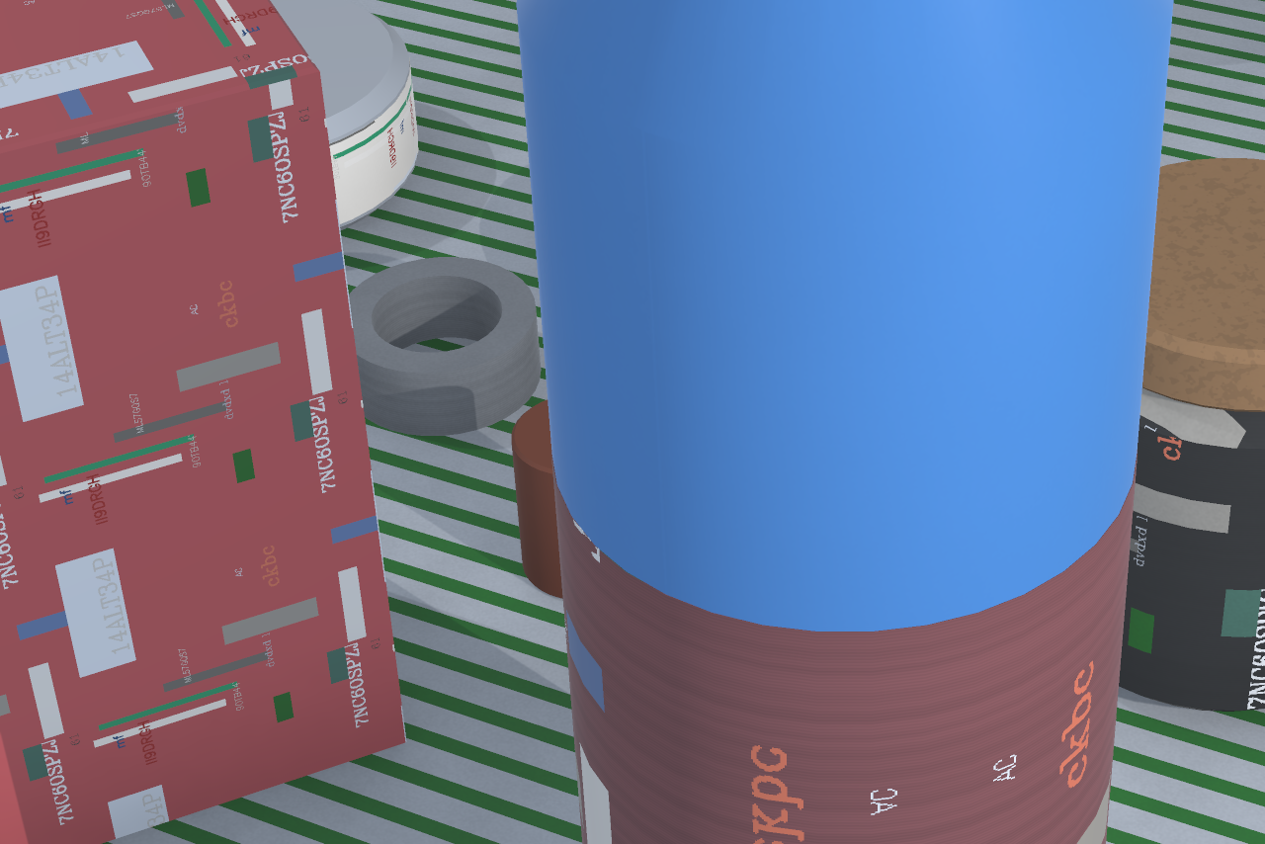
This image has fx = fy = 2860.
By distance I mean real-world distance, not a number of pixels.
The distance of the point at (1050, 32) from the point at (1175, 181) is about ten inches.
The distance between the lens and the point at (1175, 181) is twenty-three inches.
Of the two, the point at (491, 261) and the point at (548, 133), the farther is the point at (491, 261).
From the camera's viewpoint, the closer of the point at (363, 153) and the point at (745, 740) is the point at (745, 740).
